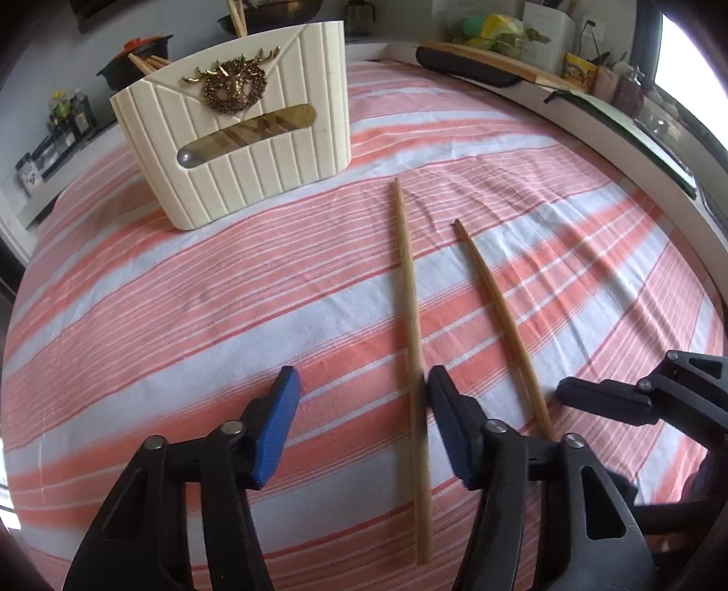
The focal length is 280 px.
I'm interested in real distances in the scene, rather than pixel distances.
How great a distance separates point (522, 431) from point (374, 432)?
70mm

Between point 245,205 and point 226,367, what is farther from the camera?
point 245,205

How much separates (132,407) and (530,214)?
29.9 cm

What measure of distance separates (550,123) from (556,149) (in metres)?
0.128

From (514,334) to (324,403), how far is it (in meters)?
0.100

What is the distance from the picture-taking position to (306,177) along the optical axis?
19.5 centimetres

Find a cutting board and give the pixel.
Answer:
(525,71)

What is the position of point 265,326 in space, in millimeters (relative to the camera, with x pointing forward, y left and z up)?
(139, 50, -13)

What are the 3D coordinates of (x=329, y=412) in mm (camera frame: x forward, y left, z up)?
(115, 14, -49)

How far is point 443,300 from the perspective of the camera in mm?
145

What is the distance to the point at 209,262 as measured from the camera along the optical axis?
6.41 inches

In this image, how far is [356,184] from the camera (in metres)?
0.199

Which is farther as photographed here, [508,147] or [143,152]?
[508,147]

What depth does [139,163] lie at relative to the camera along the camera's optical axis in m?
0.129

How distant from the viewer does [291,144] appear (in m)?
0.169

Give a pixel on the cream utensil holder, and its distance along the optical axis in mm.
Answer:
(237, 122), 137 mm

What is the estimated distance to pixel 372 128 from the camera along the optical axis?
0.822ft

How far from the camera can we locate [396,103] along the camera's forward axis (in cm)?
29.4

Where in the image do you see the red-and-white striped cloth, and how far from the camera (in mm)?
(181,295), 150 mm

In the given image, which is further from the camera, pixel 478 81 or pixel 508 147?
pixel 478 81
